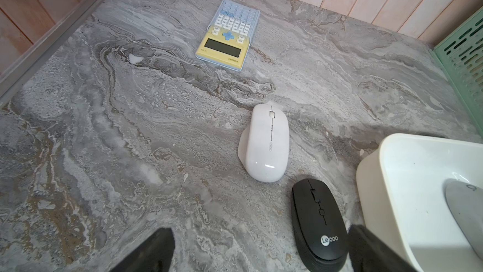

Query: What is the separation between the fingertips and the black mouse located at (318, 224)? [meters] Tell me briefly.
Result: The fingertips are 0.138 meters from the black mouse located at (318, 224).
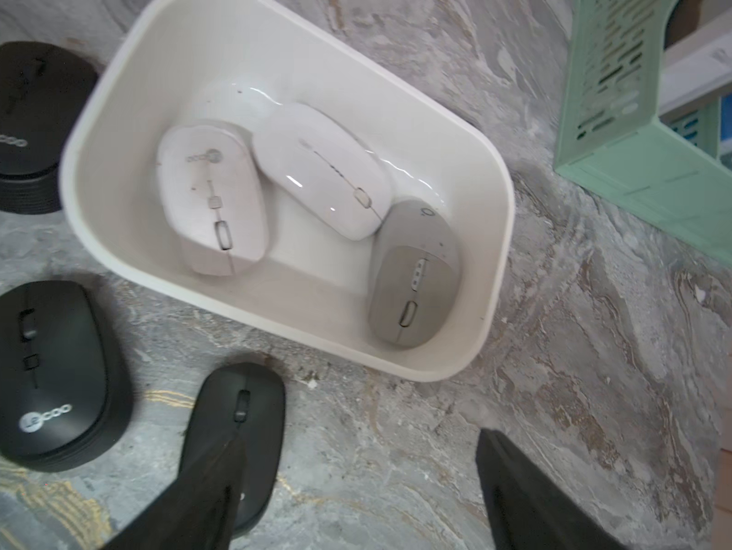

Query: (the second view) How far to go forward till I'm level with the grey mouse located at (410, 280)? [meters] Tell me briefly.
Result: 0.136 meters ahead.
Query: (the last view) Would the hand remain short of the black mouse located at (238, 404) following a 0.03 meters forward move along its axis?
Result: yes
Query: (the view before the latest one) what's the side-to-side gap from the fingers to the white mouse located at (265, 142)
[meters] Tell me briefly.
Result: Something like 0.006 meters to the right.
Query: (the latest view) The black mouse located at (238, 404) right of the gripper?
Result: no
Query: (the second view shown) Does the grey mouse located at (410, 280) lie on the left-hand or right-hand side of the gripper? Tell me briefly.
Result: Right!
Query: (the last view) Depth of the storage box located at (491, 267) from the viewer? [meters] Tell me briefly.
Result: Its depth is about 0.221 meters.
